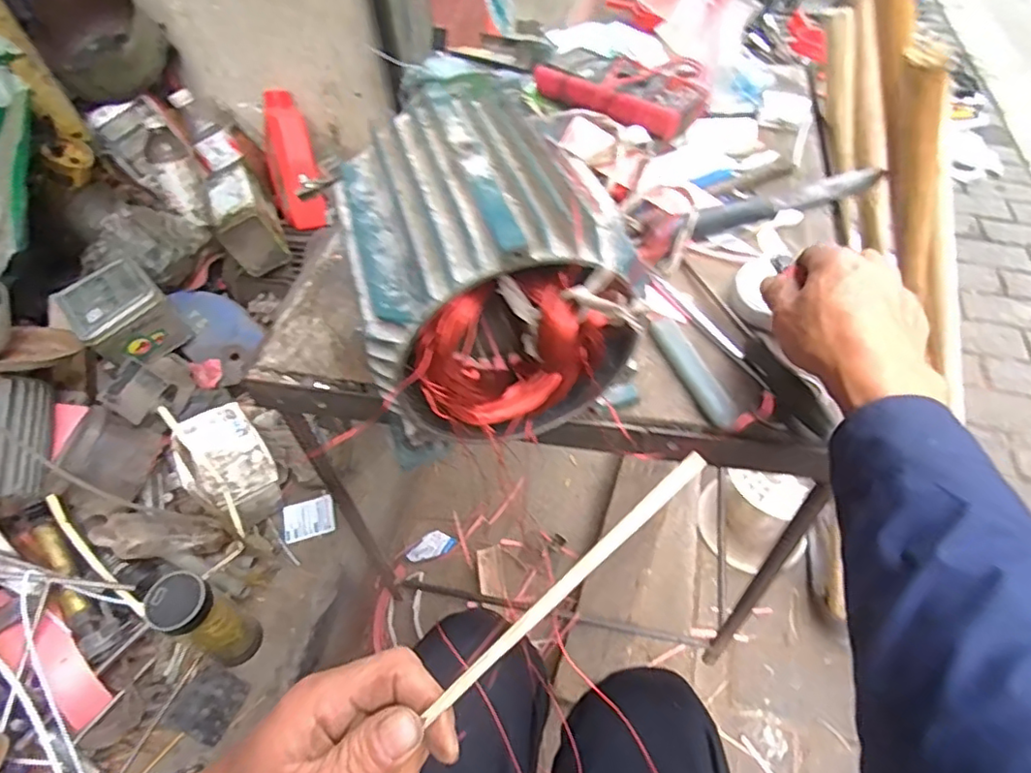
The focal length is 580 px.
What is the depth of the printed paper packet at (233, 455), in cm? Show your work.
Edges: (199, 413), (247, 508)
True size ≈ 15.2 cm
Size in the image = sqrt((247 - 199)^2 + (508 - 413)^2) = 106 px
Depth = focal length * true size / size in the image = 580 * 15.2 / 106 = 83.2 cm
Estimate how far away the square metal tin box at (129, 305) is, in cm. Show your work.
Edges: (89, 274), (153, 360)
True size ≈ 15.8 cm
Size in the image = sqrt((153 - 89)^2 + (360 - 274)^2) = 107 px
Depth = focal length * true size / size in the image = 580 * 15.8 / 107 = 85.6 cm
